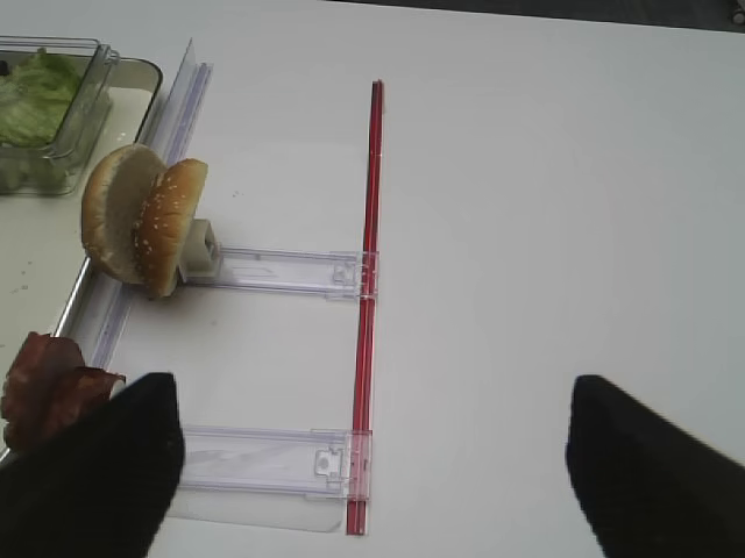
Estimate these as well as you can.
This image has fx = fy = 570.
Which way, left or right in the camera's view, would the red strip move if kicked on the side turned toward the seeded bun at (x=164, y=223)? Right
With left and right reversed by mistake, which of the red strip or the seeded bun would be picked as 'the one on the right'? The seeded bun
